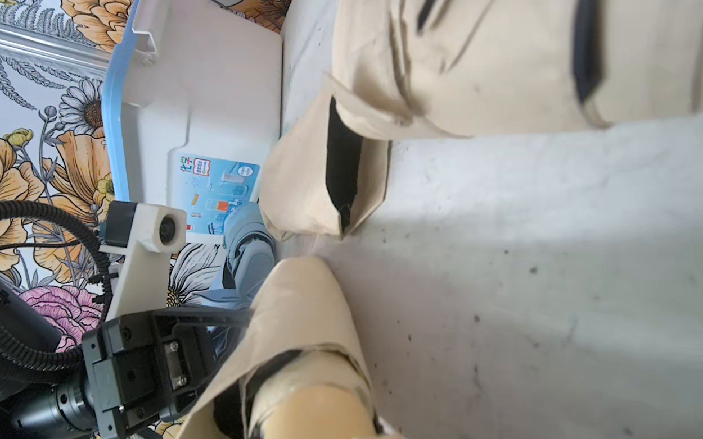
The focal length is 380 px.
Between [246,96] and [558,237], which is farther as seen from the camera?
[246,96]

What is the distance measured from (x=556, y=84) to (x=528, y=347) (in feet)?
0.203

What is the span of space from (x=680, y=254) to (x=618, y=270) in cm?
1.1

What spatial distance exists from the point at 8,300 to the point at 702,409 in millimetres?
334

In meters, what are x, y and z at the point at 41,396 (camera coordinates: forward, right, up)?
(0.250, -0.223, -0.119)

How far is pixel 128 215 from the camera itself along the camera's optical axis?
27.2 centimetres

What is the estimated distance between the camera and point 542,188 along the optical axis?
0.101m

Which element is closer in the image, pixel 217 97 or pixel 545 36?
pixel 545 36

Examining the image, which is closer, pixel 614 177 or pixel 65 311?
pixel 614 177

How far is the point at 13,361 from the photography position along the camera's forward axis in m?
0.222

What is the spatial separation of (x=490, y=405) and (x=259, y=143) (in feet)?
1.291

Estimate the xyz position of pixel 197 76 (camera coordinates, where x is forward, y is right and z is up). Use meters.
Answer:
(0.420, -0.175, 0.149)

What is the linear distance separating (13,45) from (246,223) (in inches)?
25.79

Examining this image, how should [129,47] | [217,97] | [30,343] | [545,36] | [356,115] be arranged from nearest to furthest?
[545,36], [356,115], [30,343], [129,47], [217,97]

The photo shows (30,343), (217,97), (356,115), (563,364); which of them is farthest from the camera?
(217,97)

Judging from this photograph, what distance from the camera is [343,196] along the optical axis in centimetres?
19.4

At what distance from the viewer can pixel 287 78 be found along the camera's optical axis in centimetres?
47.3

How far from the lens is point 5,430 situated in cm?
24.8

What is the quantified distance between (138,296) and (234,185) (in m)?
0.259

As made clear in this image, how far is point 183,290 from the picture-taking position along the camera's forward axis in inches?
30.79

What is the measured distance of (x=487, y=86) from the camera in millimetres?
77

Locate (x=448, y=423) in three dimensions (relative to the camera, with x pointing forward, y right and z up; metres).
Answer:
(0.123, 0.031, -0.062)

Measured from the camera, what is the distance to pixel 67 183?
0.705m
